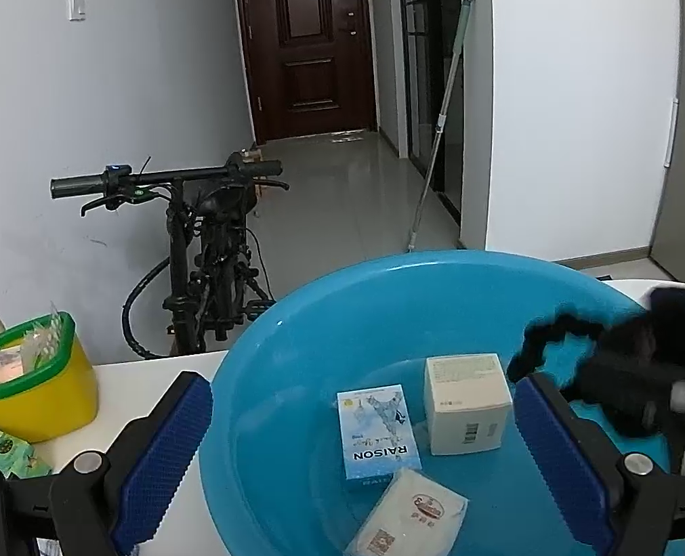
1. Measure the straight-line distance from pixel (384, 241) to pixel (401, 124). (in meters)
1.378
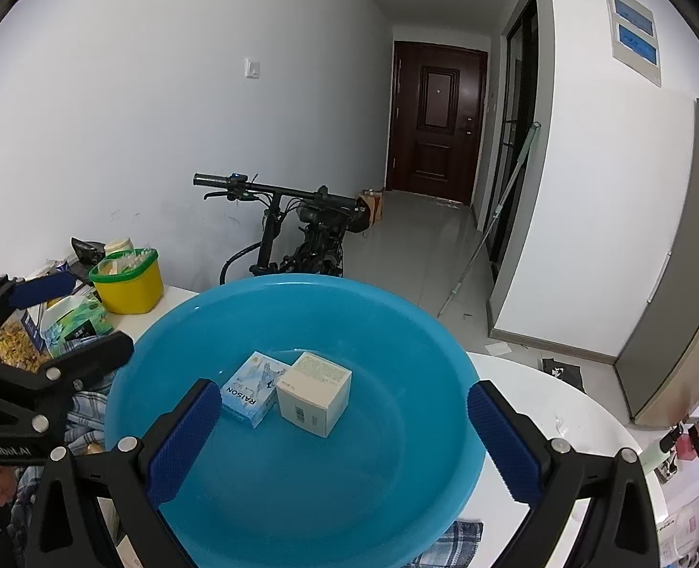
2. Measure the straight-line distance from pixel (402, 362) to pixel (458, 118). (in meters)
3.809
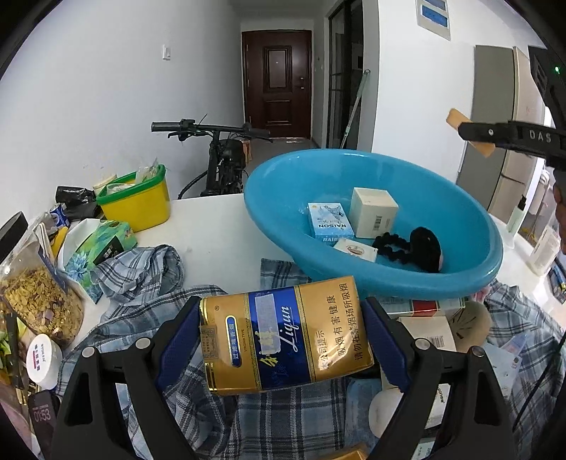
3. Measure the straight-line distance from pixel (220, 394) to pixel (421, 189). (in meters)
0.408
